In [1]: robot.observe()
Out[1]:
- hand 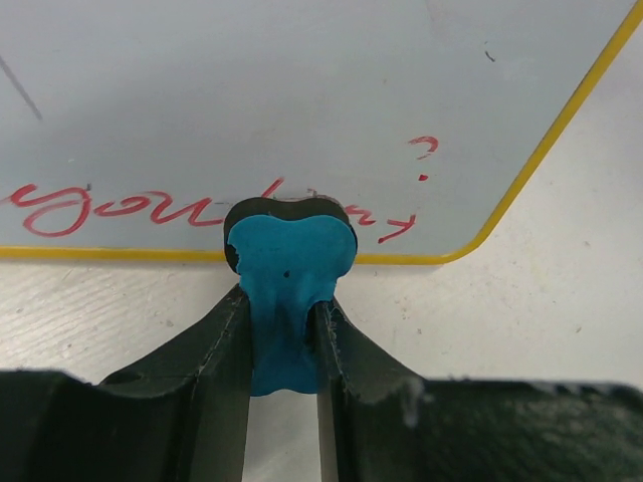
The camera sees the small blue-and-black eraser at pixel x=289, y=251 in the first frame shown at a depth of 12.5 cm.
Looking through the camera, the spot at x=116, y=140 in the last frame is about 13.1 cm away.
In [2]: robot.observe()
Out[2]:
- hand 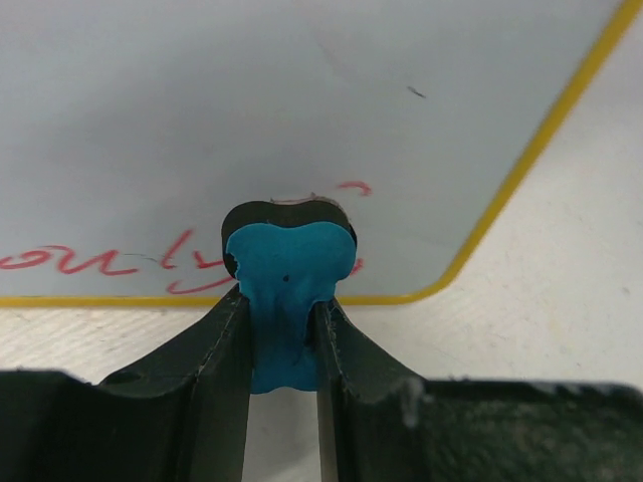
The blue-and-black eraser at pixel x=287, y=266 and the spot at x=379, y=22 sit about 6.6 cm from each other.
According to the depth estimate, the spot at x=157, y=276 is 15.4 cm from the camera.
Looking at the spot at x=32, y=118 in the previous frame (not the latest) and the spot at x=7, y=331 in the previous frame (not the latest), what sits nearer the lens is the spot at x=32, y=118 in the previous frame (not the latest).
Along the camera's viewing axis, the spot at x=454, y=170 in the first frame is 16.8 cm out.
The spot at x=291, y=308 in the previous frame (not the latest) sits 12.8 cm from the camera.
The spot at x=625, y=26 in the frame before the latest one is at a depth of 13.7 cm.
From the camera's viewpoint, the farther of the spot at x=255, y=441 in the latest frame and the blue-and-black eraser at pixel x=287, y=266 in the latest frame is the spot at x=255, y=441 in the latest frame.
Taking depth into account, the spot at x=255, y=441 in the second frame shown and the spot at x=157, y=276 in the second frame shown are 7.6 cm apart.
